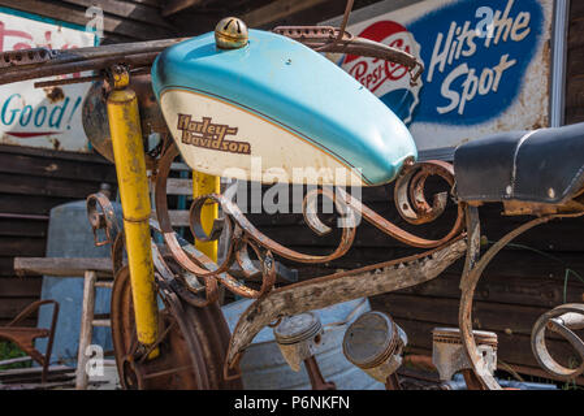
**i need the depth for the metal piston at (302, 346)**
1.579 m.

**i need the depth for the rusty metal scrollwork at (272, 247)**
1.572 m.

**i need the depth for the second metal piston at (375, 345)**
1.463 m.

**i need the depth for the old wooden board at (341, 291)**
1.522 m.

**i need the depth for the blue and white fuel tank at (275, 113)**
1.458 m.

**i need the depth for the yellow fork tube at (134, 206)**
1.714 m.

